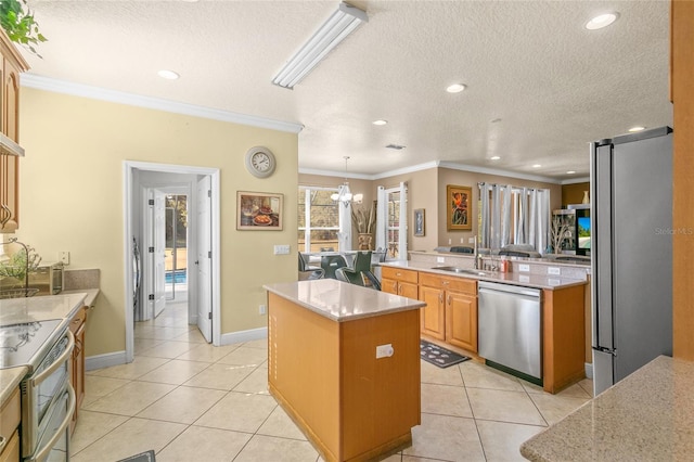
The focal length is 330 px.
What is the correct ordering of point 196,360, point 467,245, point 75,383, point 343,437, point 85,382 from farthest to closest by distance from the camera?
point 467,245 > point 196,360 > point 85,382 > point 75,383 > point 343,437

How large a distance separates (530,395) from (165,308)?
5.48m

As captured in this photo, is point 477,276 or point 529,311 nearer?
point 529,311

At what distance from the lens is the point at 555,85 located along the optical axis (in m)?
3.00

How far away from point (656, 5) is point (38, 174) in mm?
4740

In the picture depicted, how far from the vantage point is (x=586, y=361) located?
307 centimetres

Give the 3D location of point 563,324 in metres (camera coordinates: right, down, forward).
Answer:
(1.88, 0.81, 2.88)

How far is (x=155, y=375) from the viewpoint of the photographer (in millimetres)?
3076

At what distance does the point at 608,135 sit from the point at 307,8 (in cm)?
471

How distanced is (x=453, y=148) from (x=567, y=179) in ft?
17.0

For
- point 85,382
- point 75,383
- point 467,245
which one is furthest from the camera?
point 467,245

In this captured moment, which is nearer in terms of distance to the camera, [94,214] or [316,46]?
[316,46]

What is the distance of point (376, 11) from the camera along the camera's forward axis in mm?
1999

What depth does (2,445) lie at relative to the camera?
0.99 metres

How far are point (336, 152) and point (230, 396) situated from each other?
13.5 feet

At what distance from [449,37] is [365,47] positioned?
0.57m

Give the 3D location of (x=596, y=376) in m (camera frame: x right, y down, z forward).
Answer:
(1.44, 0.84, 1.91)

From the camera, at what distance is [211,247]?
380 cm

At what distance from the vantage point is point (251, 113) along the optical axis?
3.78m

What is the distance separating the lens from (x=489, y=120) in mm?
4008

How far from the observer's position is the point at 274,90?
3.17m

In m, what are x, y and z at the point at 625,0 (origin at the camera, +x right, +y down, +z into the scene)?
(1.58, -1.31, 1.88)

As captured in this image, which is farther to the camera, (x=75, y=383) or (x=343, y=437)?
(x=75, y=383)
